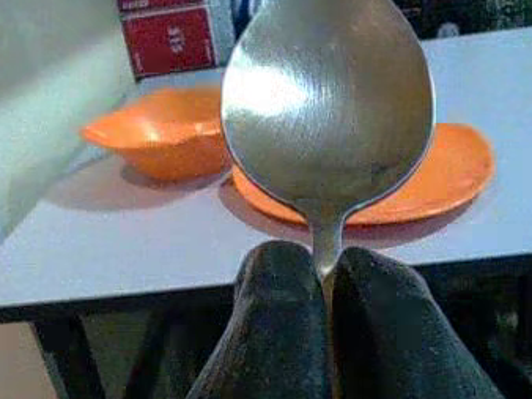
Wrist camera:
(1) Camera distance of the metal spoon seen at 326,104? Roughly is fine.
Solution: 13 centimetres
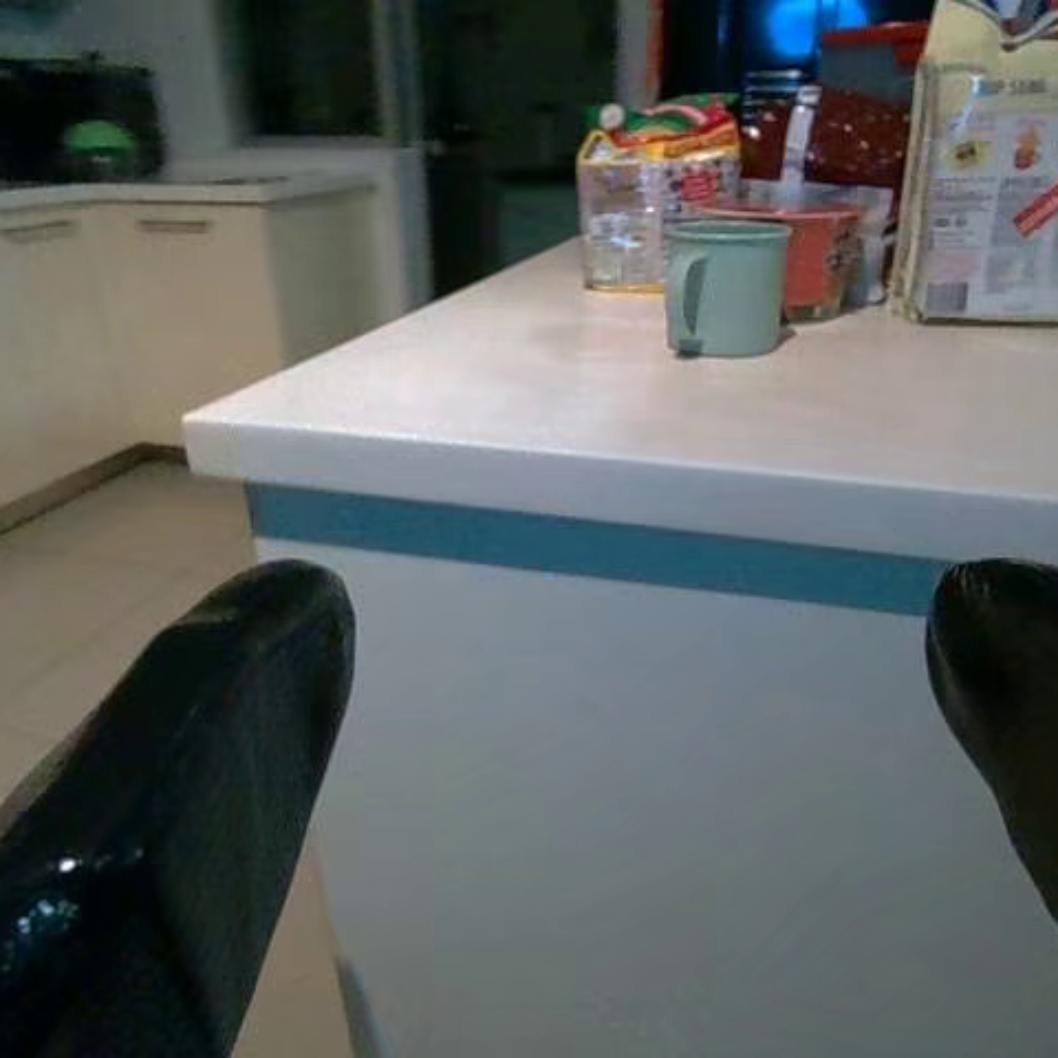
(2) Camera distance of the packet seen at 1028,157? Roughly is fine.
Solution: 60 centimetres
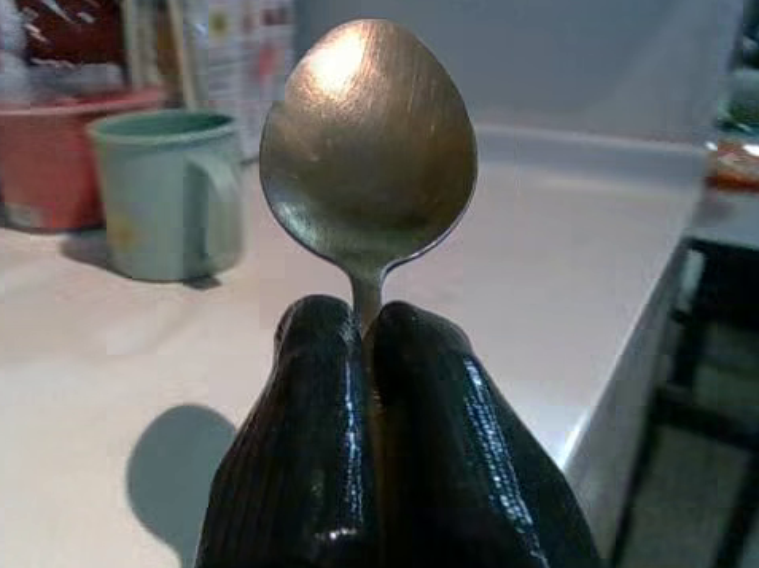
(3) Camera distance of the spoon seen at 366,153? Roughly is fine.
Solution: 12 centimetres
